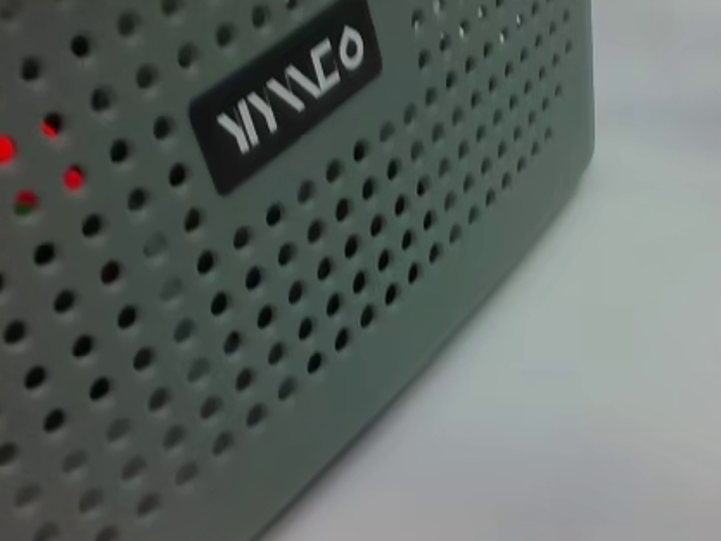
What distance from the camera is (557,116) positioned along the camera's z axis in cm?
33.2

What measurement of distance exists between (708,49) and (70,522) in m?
0.351

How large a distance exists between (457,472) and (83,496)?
0.100 metres

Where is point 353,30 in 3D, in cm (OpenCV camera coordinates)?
(-0.2, -5.4, 23.5)

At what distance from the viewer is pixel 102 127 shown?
18.9 centimetres

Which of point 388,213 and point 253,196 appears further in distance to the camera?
point 388,213

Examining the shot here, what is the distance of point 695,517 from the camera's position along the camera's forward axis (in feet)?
0.798

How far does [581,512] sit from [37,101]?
0.155m

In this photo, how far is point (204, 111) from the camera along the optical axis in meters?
0.206

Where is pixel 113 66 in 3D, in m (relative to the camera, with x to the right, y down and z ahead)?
(-0.044, -0.036, 0.188)

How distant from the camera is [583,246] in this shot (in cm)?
34.2

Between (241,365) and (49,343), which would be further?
(241,365)

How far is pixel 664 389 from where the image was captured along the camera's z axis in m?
0.280

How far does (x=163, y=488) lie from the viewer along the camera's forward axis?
0.723 ft

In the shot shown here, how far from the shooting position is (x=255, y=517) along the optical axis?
245mm

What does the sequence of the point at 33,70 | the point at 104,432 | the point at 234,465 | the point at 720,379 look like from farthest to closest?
the point at 720,379 → the point at 234,465 → the point at 104,432 → the point at 33,70

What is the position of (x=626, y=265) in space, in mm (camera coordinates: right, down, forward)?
(84, -2, 329)

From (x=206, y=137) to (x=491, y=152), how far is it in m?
0.112

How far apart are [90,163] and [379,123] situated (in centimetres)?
8.2

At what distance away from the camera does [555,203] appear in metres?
0.347

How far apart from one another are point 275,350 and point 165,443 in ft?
0.110

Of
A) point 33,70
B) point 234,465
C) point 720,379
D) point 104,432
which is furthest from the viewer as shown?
point 720,379

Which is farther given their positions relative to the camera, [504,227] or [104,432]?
[504,227]
